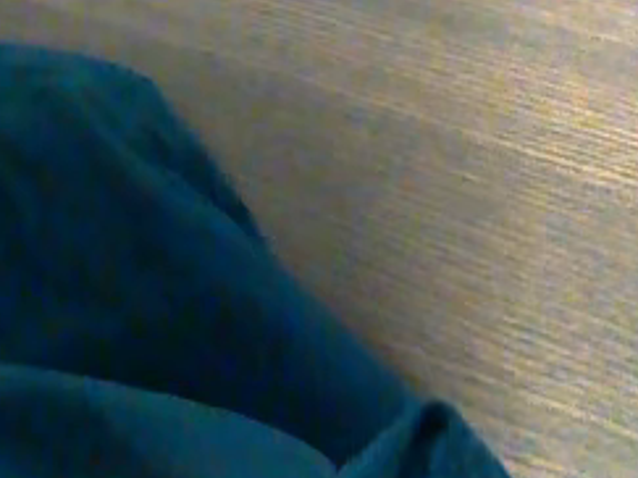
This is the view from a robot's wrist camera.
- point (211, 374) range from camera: 0.27 meters.
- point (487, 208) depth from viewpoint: 0.27 meters.
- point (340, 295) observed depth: 0.28 meters.
